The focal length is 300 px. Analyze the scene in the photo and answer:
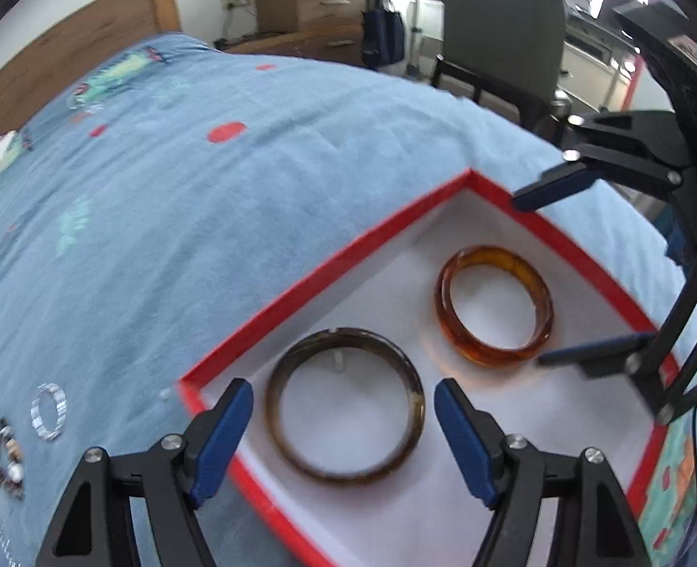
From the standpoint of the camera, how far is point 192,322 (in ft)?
0.495

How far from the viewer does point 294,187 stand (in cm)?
21.3

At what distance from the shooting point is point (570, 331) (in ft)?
0.493

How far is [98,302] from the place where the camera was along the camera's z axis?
158 mm

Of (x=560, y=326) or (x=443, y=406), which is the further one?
(x=560, y=326)

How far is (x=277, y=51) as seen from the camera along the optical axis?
3.539ft

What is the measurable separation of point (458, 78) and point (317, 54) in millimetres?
875

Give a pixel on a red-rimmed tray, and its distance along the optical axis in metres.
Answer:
(329,272), 0.135 metres

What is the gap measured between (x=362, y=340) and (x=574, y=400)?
13.6cm

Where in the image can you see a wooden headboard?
(59,50)

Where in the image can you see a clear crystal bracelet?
(49,411)

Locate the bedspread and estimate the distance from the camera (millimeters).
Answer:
[204,219], 198 millimeters

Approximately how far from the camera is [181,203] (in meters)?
0.210

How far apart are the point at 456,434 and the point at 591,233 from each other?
0.223 m

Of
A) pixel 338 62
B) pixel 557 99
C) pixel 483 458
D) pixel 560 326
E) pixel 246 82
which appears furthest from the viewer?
pixel 338 62

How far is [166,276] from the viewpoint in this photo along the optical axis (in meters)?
0.170

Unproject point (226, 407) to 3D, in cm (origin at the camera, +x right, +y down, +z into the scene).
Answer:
(-4.1, 4.1, 8.6)

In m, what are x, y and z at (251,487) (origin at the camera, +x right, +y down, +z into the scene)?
(-0.035, 0.073, 0.084)

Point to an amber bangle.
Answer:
(494, 304)

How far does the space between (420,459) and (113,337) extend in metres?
0.192

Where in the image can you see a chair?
(503, 40)

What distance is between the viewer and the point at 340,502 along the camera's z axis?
107 millimetres

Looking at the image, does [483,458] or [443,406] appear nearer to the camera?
[483,458]
